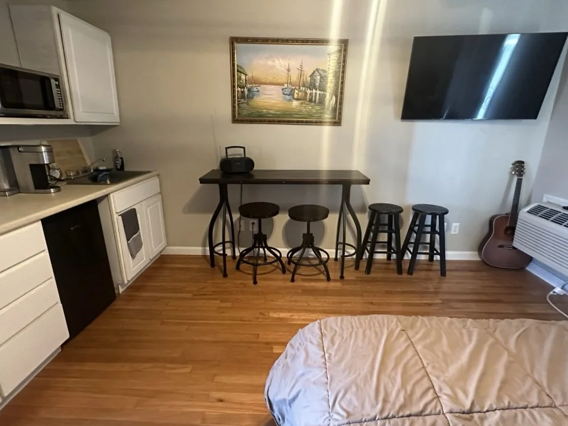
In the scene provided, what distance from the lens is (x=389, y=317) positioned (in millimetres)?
1161

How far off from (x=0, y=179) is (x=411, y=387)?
2508 millimetres

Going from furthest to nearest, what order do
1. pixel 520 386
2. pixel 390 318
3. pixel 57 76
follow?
pixel 57 76
pixel 390 318
pixel 520 386

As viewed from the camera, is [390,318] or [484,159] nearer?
[390,318]

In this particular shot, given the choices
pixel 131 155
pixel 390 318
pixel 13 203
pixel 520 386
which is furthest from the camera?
pixel 131 155

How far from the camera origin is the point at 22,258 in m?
1.49

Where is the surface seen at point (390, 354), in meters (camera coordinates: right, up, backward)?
(0.34, -0.45, -0.96)

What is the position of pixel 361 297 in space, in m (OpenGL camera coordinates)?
(0.63, -0.69, -2.46)

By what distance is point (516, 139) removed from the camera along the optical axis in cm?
279

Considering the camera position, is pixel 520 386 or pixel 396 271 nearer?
pixel 520 386

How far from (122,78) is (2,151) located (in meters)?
1.23

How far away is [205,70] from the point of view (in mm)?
2686

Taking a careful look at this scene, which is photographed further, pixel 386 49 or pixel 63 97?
pixel 386 49

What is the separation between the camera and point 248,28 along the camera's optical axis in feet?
8.50

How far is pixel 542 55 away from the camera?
95.6 inches

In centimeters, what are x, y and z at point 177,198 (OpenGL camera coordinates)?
(-109, 15, -305)

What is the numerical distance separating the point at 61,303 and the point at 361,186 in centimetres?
254

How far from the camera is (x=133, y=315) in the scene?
7.22ft

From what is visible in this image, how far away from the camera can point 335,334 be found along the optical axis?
1083 mm

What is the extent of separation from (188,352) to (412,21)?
308 centimetres

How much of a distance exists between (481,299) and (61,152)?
3.64 m

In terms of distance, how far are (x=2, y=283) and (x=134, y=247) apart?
1.11 meters

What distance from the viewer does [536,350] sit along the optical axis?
3.22ft
